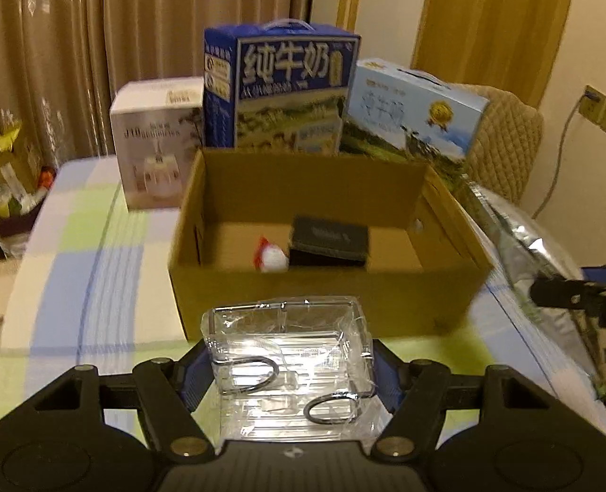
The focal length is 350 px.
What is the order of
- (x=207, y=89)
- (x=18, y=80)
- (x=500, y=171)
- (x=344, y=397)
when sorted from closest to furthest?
1. (x=344, y=397)
2. (x=207, y=89)
3. (x=500, y=171)
4. (x=18, y=80)

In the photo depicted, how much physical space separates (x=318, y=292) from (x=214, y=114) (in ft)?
1.04

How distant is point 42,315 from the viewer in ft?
1.18

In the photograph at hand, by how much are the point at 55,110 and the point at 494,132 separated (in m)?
1.67

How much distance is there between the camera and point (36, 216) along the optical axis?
33.59 inches

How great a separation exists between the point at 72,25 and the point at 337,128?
1281 mm

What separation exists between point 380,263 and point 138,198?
0.39 meters

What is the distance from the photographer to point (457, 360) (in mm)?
401

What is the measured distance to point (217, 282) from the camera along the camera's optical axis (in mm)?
307

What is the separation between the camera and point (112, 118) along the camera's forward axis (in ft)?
1.36

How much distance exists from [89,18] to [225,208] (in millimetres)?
1165

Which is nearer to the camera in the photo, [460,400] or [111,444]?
[111,444]

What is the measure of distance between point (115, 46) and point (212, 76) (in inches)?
40.56

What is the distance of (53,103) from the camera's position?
3.809 feet

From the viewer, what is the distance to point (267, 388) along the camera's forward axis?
12.6 cm

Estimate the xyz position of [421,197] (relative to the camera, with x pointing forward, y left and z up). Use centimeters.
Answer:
(51.8, -18.2, 7.5)

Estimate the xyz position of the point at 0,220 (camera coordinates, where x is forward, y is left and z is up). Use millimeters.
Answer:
(773, 916, 90)

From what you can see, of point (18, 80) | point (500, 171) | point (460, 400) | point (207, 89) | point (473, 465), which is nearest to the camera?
point (473, 465)

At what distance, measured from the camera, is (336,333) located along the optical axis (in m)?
0.14

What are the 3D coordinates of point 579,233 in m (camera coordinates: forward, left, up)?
(0.778, -0.793, 0.045)

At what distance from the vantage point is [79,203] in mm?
526

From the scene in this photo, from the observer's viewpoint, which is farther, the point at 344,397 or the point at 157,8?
the point at 157,8

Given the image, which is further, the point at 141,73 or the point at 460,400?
the point at 141,73
